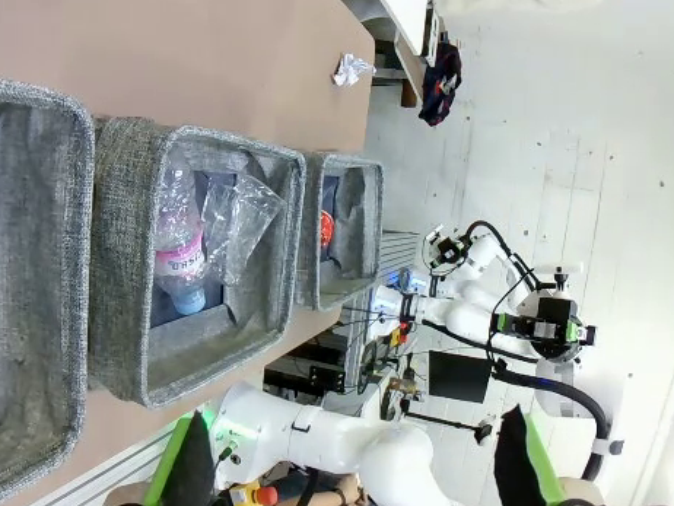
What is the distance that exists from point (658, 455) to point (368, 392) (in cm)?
259.3

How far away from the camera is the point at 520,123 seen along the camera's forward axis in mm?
3336

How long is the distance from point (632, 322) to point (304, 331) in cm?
309.8

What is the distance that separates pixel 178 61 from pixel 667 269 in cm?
355.0

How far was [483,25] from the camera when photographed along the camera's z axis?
10.673 feet

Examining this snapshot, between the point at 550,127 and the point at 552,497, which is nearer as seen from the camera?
the point at 552,497

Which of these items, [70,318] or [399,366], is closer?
[70,318]

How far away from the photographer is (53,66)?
1.078ft

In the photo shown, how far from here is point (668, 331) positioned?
312.2 cm

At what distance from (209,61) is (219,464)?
721mm

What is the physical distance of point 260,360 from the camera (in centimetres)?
75.4

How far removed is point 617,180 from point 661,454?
6.455ft

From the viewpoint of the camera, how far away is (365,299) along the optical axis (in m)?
2.05

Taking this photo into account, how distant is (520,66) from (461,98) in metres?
0.47

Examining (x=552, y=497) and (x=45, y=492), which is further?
(x=45, y=492)

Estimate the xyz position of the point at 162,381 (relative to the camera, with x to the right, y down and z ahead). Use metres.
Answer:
(-0.155, 0.113, 0.444)

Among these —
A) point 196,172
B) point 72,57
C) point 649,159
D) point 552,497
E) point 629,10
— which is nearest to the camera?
point 552,497

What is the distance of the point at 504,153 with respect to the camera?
3390mm

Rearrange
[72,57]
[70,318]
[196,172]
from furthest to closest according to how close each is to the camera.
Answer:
[196,172] > [72,57] > [70,318]

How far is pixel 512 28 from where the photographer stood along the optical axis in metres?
3.18

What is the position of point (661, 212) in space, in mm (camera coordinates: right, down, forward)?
(2166, -303, 3074)

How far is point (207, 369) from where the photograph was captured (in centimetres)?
48.1

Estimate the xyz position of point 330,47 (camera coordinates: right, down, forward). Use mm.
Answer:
(-9, -339, 828)
